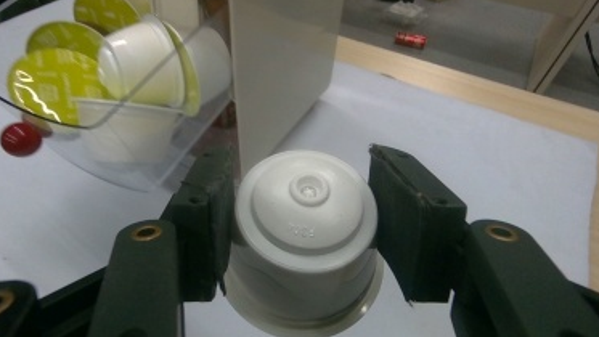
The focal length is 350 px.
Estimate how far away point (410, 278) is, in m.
0.08
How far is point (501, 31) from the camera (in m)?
1.87
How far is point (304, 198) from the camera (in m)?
0.09
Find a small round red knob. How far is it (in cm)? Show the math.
Location: (20, 135)
Edge pixels: (8, 152), (33, 127)
Apparent size = sqrt((33 - 8)**2 + (152 - 127)**2) = 35 px
True size ~ 1.6 cm
Distance = focal length * true size / apparent size = 350 * 1.6 / 35 = 16.0 cm
